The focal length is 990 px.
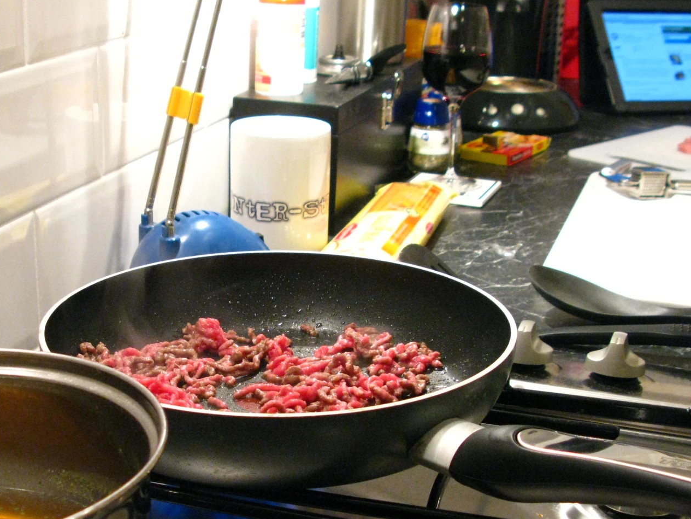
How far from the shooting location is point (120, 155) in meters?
0.96

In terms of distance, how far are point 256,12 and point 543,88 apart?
78 cm

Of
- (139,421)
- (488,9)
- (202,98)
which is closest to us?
(139,421)

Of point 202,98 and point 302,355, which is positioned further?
point 202,98

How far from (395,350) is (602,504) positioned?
32 cm

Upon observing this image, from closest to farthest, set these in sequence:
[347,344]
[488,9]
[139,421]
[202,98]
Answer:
[139,421]
[347,344]
[202,98]
[488,9]

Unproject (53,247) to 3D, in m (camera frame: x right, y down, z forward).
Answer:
(-0.26, -0.01, 0.86)

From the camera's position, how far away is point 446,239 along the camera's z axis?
128 centimetres

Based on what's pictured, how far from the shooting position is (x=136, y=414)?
18.9 inches

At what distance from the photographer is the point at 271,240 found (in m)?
1.11

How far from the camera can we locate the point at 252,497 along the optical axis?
58 centimetres

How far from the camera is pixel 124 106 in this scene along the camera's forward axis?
37.4 inches

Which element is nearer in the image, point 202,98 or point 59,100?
point 59,100

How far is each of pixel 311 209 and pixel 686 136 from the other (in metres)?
0.95

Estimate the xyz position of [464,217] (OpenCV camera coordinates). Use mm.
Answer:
(160, -55, 1365)

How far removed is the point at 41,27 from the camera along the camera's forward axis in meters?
0.80

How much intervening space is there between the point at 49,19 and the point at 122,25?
0.13 meters

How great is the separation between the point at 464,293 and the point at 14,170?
0.38 metres

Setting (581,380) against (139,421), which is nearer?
(139,421)

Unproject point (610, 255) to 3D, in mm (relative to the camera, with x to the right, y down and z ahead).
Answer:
(316, -4, 1208)

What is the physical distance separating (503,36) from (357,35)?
469mm

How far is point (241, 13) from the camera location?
119 cm

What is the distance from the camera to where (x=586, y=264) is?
1.17 metres
